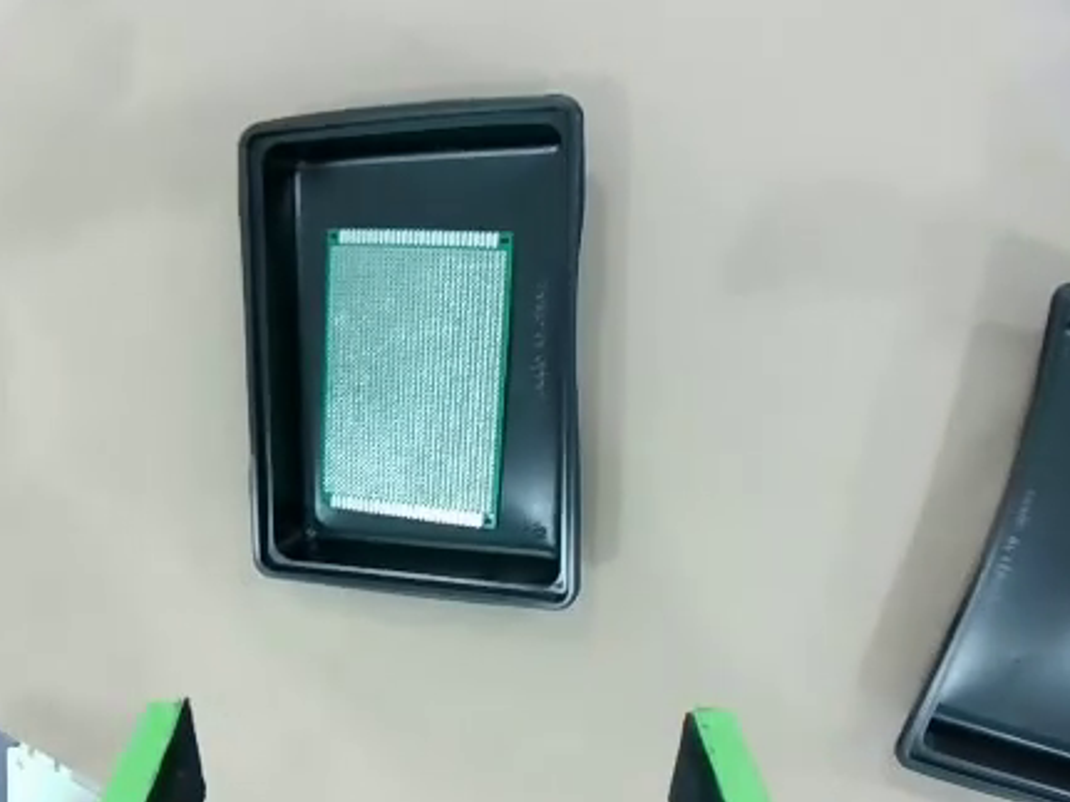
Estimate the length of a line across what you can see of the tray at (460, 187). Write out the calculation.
Actual size ≈ 18.9 cm
Opposite edges: (412, 105), (412, 589)
Apparent size = 589 - 105 = 484 px
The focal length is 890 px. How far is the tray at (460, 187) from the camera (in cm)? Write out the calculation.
Distance = focal length * actual size / apparent size = 890 * 18.9 / 484 = 34.8 cm
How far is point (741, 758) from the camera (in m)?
0.118
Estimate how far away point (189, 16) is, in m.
0.368
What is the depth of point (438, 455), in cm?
36.6
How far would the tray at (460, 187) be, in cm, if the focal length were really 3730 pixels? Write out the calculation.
Distance = focal length * actual size / apparent size = 3730 * 18.9 / 484 = 145.7 cm
